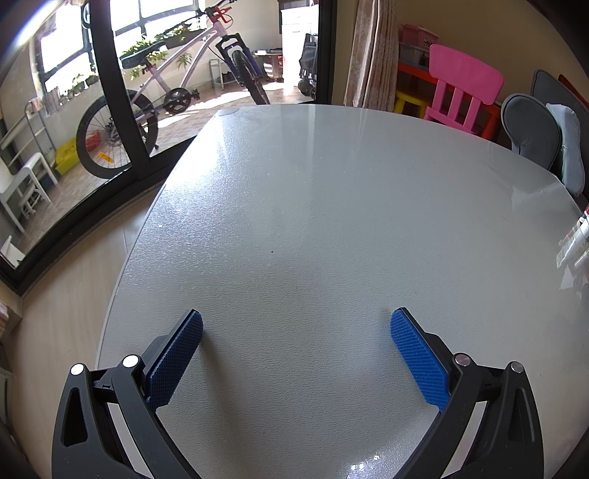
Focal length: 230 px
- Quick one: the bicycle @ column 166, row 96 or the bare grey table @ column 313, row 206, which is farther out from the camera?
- the bicycle
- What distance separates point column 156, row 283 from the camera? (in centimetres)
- 12.8 cm
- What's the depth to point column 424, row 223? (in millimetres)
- 158 mm
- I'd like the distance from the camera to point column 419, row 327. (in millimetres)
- 88 mm
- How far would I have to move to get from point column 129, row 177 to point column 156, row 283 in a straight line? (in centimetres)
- 102.7 cm
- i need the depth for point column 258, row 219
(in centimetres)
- 15.9 cm
